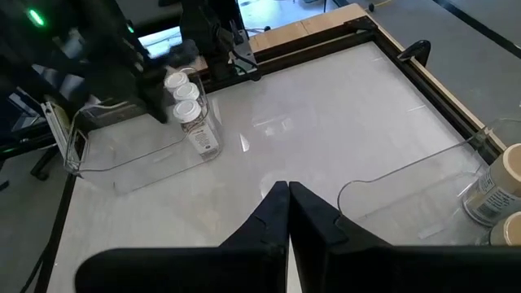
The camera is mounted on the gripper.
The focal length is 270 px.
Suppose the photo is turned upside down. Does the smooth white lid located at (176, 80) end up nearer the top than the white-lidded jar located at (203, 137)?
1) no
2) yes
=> 1
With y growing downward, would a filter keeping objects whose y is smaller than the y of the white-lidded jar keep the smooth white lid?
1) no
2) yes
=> 2
